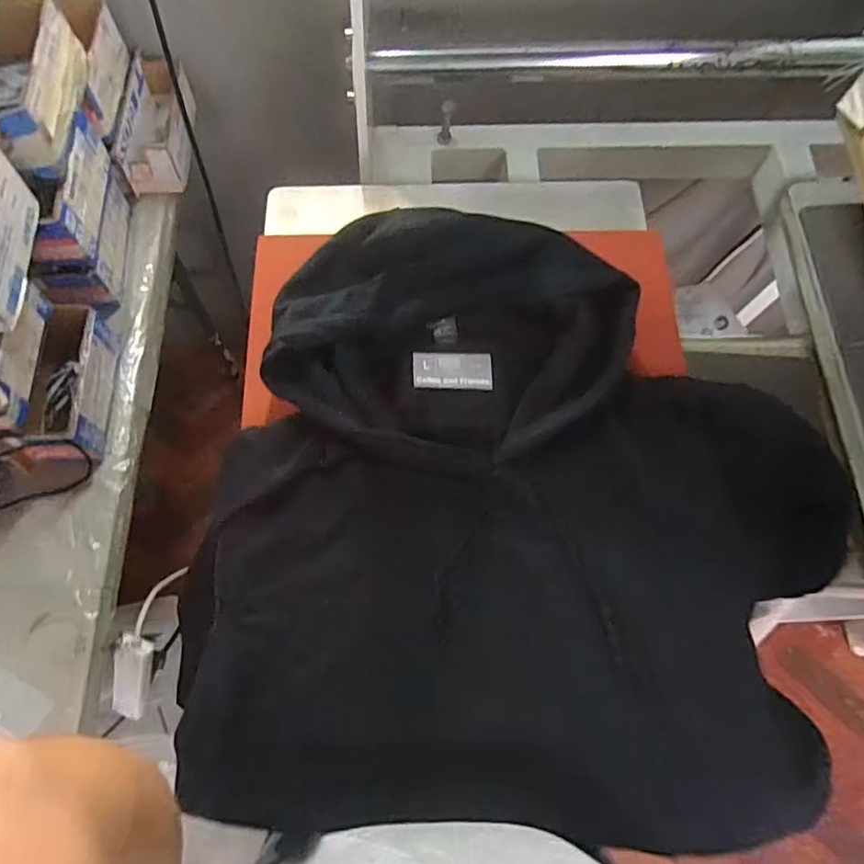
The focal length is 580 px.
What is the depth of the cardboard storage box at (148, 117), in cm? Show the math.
Edges: (164, 60), (133, 192)
Physical size ~ 18.1 cm
Size in pixels = sqrt((164 - 133)**2 + (192 - 60)**2) = 136 px
Distance from the camera = focal length * physical size / size in pixels = 580 * 18.1 / 136 = 77.2 cm
